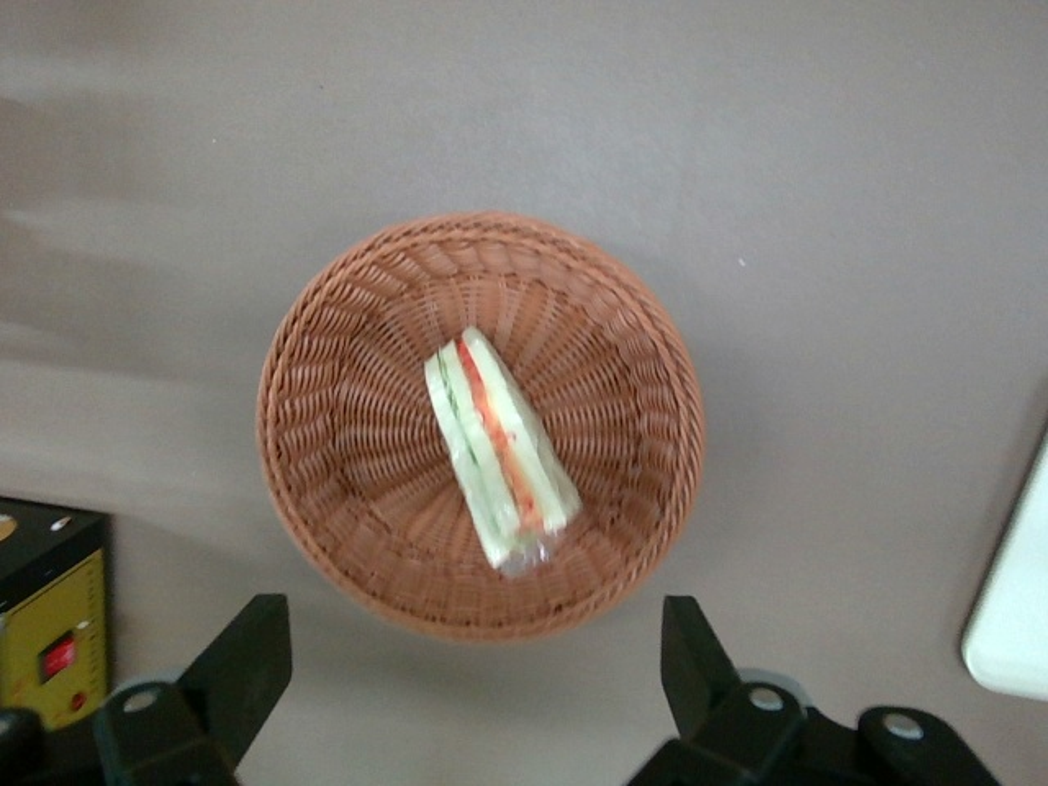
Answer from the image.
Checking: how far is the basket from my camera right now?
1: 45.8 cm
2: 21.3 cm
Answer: 1
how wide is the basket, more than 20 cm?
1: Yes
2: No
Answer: 1
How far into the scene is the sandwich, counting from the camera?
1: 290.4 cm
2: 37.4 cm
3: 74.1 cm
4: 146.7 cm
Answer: 2
